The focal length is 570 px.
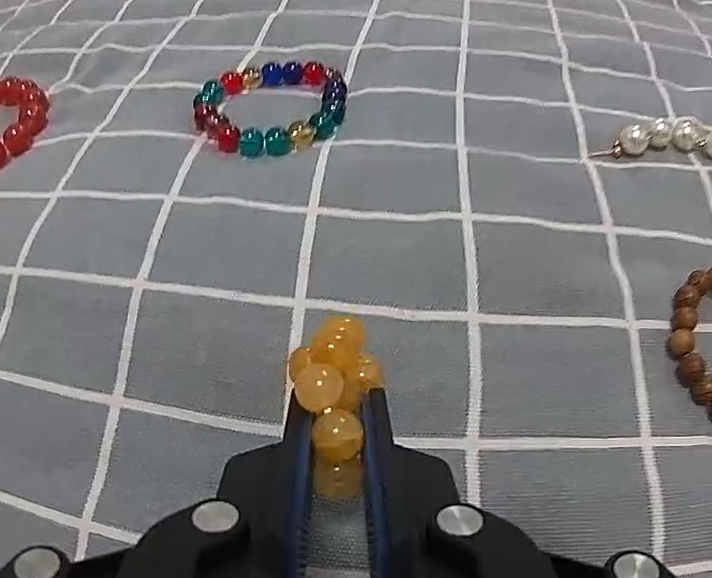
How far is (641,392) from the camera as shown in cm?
14.7

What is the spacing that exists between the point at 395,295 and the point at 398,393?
3.0 cm

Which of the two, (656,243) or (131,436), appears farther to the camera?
(656,243)

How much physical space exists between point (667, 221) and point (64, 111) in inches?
10.10

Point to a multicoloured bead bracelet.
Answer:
[277,141]

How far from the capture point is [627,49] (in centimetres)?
25.9

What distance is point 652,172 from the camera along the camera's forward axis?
195 millimetres

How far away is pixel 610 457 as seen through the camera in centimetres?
13.7

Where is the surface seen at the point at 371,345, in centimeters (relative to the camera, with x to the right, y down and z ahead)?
(0.4, 1.5, 15.7)

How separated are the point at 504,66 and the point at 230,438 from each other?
198 mm

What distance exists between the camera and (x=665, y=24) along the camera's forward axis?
0.929ft

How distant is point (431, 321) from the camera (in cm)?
16.1

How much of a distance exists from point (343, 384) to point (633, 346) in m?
0.09

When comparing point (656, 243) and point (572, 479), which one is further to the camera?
point (656, 243)

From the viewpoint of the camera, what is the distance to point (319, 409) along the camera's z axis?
0.11 m

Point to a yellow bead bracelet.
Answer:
(336,373)

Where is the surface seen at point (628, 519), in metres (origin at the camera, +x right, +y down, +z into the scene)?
(0.071, 0.060, 0.128)

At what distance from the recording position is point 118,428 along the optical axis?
144 millimetres

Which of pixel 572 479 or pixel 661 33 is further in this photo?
pixel 661 33

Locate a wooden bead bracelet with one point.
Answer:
(685,332)
